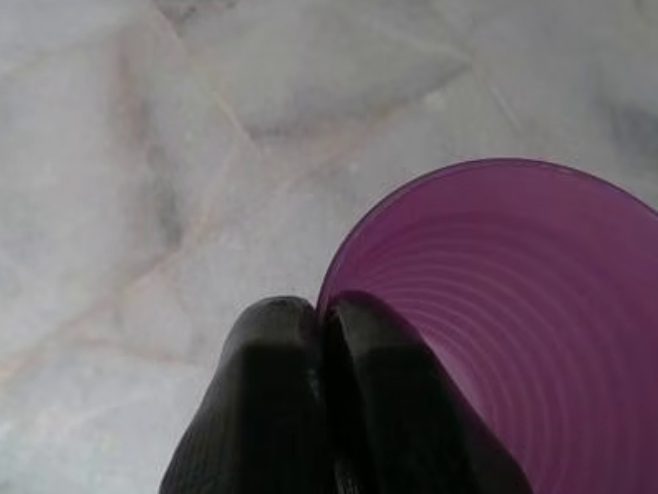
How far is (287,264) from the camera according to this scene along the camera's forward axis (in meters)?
0.713

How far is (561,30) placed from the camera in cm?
82.1

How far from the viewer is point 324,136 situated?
29.51 inches

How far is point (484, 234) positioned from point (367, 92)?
66.2cm

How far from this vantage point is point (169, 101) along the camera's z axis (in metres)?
0.748

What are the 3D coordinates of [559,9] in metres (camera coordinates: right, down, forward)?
(0.268, -0.279, 0.825)

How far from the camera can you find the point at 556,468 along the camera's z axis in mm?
130

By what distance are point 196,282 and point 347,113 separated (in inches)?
9.94

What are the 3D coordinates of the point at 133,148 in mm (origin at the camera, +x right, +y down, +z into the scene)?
(-218, -110, 732)

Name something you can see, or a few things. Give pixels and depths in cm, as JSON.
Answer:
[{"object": "purple cup", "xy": [575, 390], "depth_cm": 13.8}]

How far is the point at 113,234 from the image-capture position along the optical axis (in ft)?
2.325

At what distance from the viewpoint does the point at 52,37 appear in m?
0.767

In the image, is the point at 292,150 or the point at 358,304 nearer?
the point at 358,304

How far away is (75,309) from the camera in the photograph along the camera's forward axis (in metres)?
0.690

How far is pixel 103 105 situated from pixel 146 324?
0.256 m

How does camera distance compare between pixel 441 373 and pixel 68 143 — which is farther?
pixel 68 143

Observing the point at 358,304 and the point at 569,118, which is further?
the point at 569,118

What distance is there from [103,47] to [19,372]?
0.380 metres
